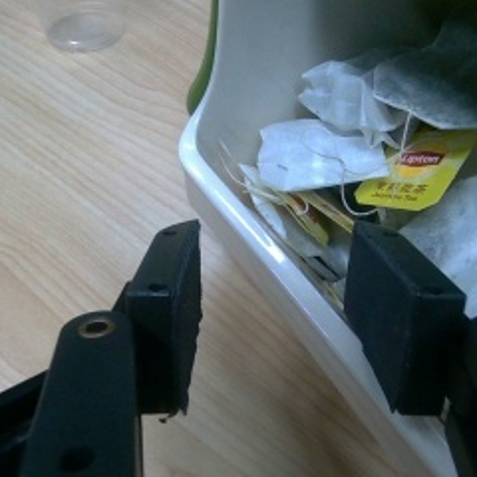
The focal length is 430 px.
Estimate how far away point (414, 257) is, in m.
0.083
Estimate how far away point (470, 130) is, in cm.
12.4
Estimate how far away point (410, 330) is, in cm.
7.2
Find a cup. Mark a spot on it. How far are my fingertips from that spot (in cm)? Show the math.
Where the fingertips would meet: pixel (266, 263), depth ≈ 11.2 cm
Cup: pixel (82, 22), depth ≈ 24.5 cm
Ahead = object depth − fingertip depth = 24.5 − 11.2 = 13.3 cm
Right of the fingertips ≈ -9.4 cm
Down from the fingertips ≈ -12.9 cm
Distance = √(ahead² + right² + down²) = √(13.3² + (-9.4)² + (-12.9)²) = 20.8 cm
